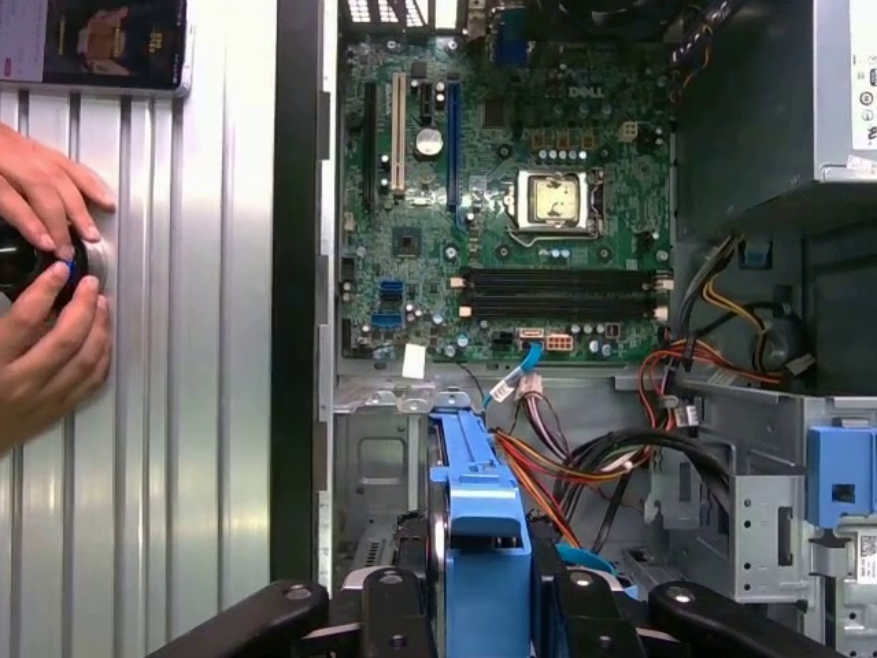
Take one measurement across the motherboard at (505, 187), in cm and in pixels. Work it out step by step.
Actual size ≈ 23.6 cm
Edge pixels: (503, 361), (507, 44)
Size in pixels = sqrt((507 - 503)^2 + (361 - 44)^2) = 317 px
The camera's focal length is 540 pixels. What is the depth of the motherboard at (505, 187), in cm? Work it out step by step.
Depth = focal length * actual size / size in pixels = 540 * 23.6 / 317 = 40.2 cm
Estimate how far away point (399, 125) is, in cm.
40.3
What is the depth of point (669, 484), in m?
0.36
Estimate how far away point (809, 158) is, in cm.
26.8
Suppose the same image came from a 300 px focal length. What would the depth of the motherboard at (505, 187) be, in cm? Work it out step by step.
Depth = focal length * actual size / size in pixels = 300 * 23.6 / 317 = 22.3 cm
